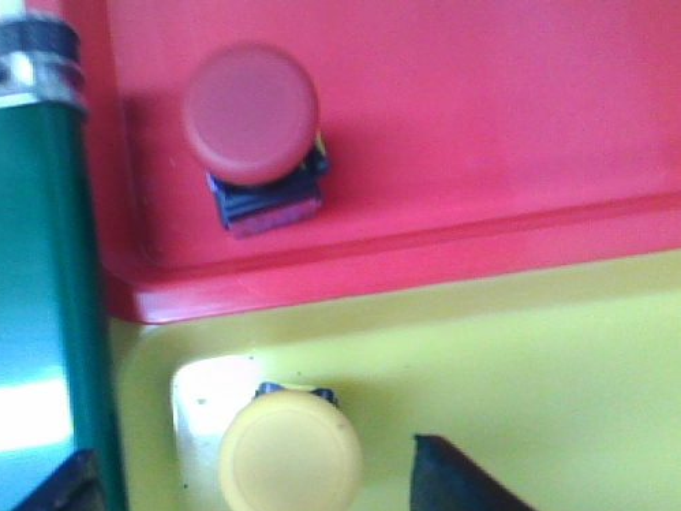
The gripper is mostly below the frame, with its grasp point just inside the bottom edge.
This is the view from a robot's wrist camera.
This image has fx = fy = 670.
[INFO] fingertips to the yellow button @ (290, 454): 63 millimetres
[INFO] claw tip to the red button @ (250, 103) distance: 113 millimetres
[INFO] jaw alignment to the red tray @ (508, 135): 94 millimetres right, 43 millimetres up
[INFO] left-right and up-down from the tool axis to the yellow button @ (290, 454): 7 millimetres right, 27 millimetres down
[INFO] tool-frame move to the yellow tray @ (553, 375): 108 millimetres right, 39 millimetres down, 130 millimetres forward
